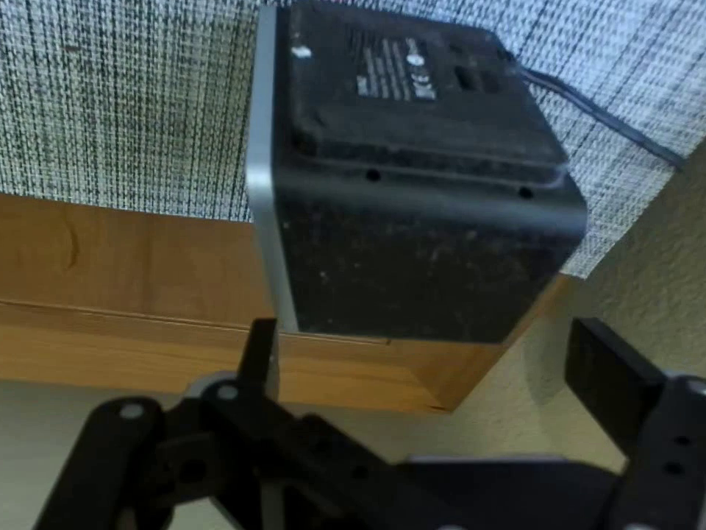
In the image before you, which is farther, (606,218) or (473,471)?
(606,218)

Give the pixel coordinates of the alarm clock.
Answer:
[421,172]

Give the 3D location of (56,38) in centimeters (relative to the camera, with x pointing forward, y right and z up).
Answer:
(18.1, -10.2, 7.8)

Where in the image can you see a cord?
(596, 113)

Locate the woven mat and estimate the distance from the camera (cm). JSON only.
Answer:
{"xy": [70, 124], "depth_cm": 20.5}

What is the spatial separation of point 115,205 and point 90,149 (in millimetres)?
31

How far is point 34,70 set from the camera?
7.39 inches

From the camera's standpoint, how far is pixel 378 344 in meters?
0.343

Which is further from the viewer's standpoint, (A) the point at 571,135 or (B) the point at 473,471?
(A) the point at 571,135

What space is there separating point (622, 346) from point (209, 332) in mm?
237

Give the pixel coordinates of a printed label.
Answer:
(393, 69)

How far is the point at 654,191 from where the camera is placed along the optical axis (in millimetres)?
266

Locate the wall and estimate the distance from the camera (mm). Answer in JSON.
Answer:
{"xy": [702, 235], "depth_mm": 305}

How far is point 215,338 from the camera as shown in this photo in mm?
325

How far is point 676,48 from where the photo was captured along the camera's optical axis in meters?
0.213

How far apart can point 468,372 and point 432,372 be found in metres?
0.024

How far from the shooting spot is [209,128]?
0.701 ft

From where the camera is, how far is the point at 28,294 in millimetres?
282

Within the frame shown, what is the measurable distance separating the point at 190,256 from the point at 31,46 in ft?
0.390

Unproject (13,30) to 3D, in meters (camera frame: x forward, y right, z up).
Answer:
(0.177, -0.114, 0.079)

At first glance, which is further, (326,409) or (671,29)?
(326,409)

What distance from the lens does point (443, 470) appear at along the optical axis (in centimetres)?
9.0
